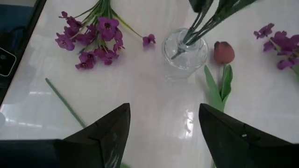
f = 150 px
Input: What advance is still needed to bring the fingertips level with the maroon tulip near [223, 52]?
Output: 0.189 m
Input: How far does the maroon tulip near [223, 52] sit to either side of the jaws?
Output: 0.124 m right
